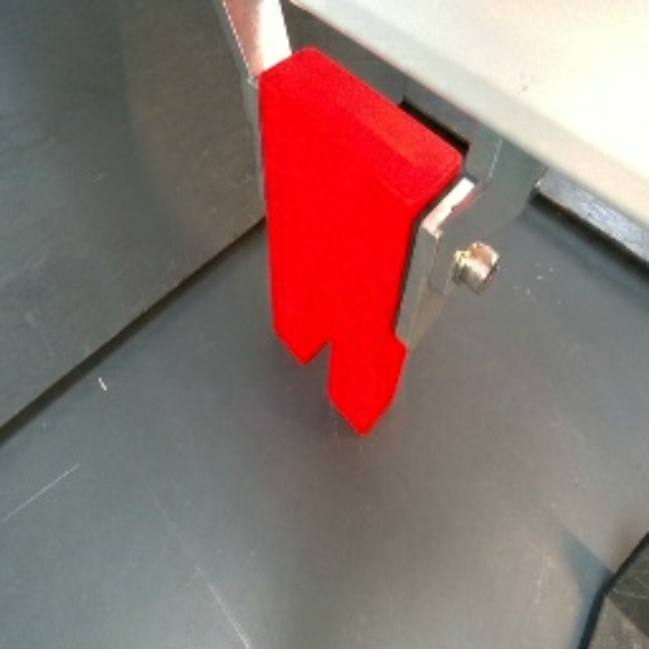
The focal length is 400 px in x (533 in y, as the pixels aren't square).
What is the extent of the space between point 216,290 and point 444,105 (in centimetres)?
19.3

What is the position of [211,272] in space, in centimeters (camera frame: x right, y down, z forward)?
(-5.8, -2.3, 22.0)

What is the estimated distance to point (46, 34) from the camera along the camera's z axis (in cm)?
16.8

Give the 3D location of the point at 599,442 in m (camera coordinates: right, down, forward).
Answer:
(0.133, 0.041, 0.185)

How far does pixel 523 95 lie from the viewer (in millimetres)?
65

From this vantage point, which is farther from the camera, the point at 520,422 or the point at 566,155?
the point at 520,422

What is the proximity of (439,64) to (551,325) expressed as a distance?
7.10 inches

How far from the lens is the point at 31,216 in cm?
16.8

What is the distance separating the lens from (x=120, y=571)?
0.151 metres

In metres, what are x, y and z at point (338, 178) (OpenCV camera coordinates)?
(0.007, -0.035, 0.123)

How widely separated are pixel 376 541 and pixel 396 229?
0.324 feet

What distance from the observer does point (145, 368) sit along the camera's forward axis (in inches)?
7.54

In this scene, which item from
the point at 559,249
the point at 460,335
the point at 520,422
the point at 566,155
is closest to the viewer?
the point at 566,155

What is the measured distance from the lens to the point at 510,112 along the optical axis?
2.64 inches

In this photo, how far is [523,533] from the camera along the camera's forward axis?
0.541ft

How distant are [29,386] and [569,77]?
20.3 cm

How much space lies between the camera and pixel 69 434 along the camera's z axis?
175 mm

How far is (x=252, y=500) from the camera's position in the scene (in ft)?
0.544

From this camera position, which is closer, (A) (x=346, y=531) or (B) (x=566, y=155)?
(B) (x=566, y=155)

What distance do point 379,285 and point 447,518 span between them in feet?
0.286

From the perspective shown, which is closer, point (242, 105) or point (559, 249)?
point (242, 105)

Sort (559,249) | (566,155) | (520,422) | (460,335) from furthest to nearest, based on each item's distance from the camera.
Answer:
(559,249), (460,335), (520,422), (566,155)

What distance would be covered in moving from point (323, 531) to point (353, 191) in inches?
4.03
